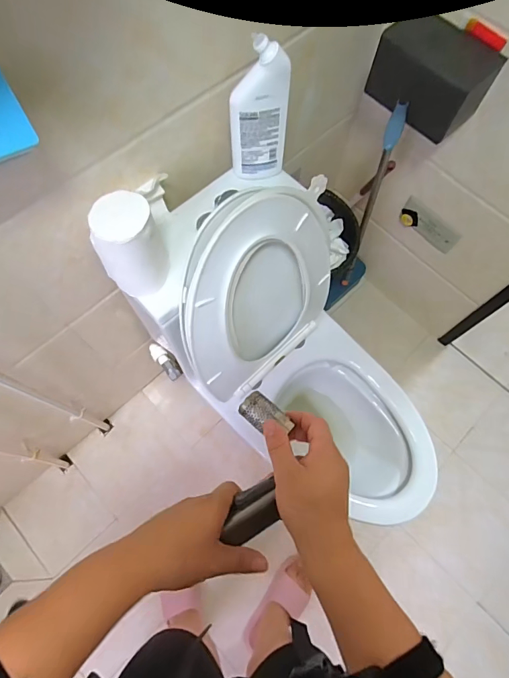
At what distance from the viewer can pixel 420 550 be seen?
1.22m

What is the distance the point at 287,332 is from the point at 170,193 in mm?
377

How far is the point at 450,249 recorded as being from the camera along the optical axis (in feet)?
3.67

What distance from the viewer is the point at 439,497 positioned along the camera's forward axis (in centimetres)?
125.4

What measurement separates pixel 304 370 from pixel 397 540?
0.67 m

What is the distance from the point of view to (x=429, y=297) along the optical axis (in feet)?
4.62

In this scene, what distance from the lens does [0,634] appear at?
259 mm

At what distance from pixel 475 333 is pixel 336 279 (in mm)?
563

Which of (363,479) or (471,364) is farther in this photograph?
(471,364)

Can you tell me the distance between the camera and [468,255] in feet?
3.58

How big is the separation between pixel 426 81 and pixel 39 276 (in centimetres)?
75.9

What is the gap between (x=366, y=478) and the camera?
1003 millimetres

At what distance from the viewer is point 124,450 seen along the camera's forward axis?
4.069 feet

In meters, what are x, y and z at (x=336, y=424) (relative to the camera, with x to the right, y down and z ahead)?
(0.214, 0.224, 1.046)

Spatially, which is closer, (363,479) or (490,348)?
(363,479)

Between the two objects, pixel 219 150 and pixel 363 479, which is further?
pixel 363 479

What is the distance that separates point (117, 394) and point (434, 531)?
1056 millimetres

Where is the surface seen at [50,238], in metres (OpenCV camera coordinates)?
(-0.308, -0.151, 0.602)

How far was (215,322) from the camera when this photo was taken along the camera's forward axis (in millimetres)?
664

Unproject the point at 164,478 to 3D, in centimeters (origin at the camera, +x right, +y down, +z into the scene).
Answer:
(-27.1, 42.1, 120.5)

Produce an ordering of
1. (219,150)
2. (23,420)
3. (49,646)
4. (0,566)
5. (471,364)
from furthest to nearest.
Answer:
(471,364) → (0,566) → (23,420) → (219,150) → (49,646)

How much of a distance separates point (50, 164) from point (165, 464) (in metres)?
0.93

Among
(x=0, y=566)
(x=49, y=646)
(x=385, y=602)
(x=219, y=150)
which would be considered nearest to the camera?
(x=49, y=646)
